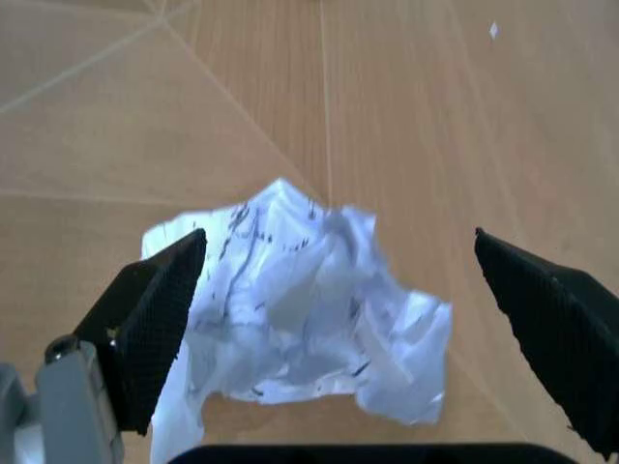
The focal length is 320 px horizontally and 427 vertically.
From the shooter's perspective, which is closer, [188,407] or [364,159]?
[188,407]

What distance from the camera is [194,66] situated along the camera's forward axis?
268 mm

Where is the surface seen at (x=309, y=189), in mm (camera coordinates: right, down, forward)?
(2, -25, 233)

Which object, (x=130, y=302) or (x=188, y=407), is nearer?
(x=130, y=302)

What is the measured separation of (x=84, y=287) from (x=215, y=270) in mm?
95

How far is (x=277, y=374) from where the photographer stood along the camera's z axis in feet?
0.518

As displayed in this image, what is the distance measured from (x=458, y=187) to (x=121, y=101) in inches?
10.89

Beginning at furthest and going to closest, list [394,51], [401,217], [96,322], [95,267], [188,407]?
[394,51]
[401,217]
[95,267]
[188,407]
[96,322]

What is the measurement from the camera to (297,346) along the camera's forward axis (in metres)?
0.158

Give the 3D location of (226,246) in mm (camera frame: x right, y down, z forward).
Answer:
(-42, 5, 165)

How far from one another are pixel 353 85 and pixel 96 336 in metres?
0.258

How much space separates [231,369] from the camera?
154 millimetres

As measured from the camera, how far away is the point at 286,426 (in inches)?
6.89

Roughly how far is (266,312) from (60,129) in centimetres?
20.1

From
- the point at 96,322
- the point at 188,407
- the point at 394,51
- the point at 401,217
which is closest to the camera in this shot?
the point at 96,322

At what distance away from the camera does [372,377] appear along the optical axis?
15.6 centimetres

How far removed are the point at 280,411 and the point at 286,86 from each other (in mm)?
196

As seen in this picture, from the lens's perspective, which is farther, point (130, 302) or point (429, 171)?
point (429, 171)

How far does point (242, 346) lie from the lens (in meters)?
0.156

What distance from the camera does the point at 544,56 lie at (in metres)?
0.325

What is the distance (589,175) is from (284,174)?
0.882 ft

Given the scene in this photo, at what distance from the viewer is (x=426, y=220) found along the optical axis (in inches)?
9.24

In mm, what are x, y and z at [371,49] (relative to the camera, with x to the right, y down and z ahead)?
(64, -134, 300)
